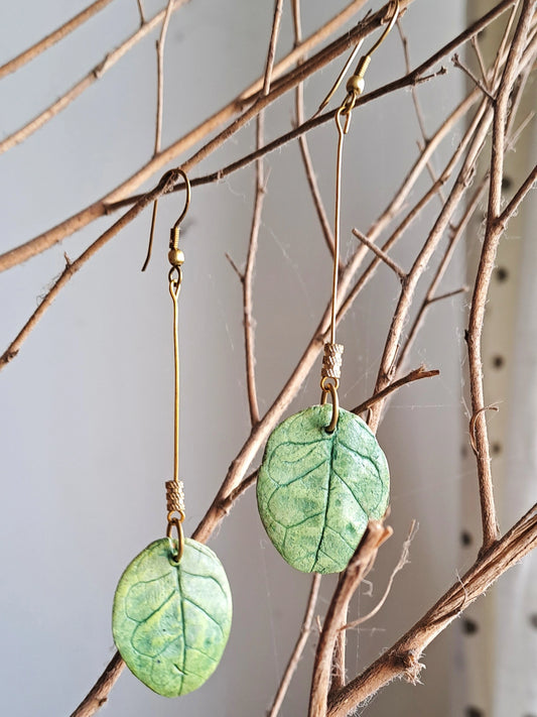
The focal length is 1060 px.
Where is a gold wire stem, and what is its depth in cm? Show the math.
Location: (337, 220)
Opposite edges: (332, 343), (341, 107)
Apparent span = √((341 - 332)² + (343 - 107)²) = 236 px
True span ≈ 4.4 cm
Depth = focal length · true span / apparent span = 1060 · 4.4 / 236 = 19.8 cm
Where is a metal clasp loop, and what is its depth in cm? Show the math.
Location: (334, 400)
Opposite edges: (326, 376), (333, 431)
Apparent span = √((333 - 326)² + (431 - 376)²) = 55 px
True span ≈ 1.0 cm
Depth = focal length · true span / apparent span = 1060 · 1.0 / 55 = 19.3 cm
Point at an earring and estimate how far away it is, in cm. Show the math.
Location: (172, 573)
Opposite edges: (172, 694), (180, 169)
Apparent span = √((180 - 172)² + (694 - 169)²) = 525 px
True span ≈ 9.6 cm
Depth = focal length · true span / apparent span = 1060 · 9.6 / 525 = 19.4 cm
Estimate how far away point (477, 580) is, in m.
0.197
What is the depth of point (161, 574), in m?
0.193
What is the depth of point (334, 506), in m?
0.192
